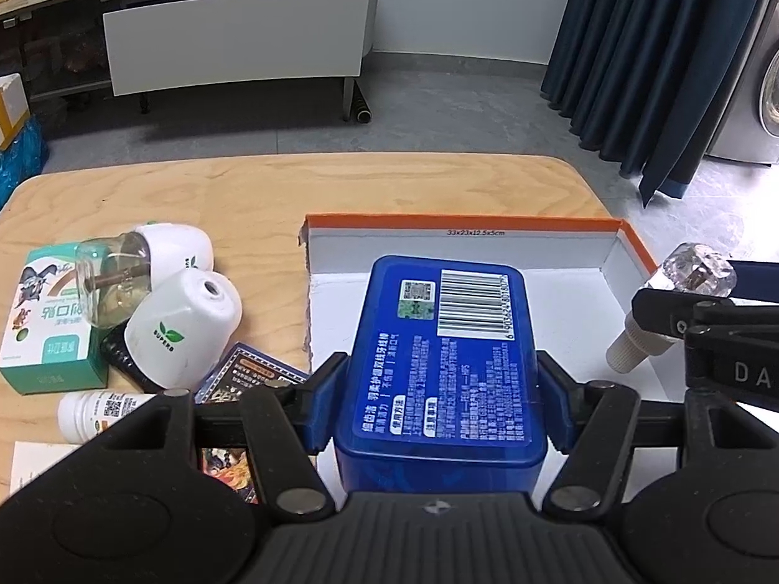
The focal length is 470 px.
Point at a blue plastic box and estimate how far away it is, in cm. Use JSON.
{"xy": [442, 359], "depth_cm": 13.3}
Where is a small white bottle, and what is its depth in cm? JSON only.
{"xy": [101, 412], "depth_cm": 16.9}
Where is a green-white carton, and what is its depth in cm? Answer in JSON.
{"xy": [47, 328], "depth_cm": 19.2}
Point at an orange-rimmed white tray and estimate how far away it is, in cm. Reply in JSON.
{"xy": [466, 224], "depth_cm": 29.8}
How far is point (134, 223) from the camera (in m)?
0.307
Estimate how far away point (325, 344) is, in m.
0.262
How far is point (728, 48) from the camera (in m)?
0.825
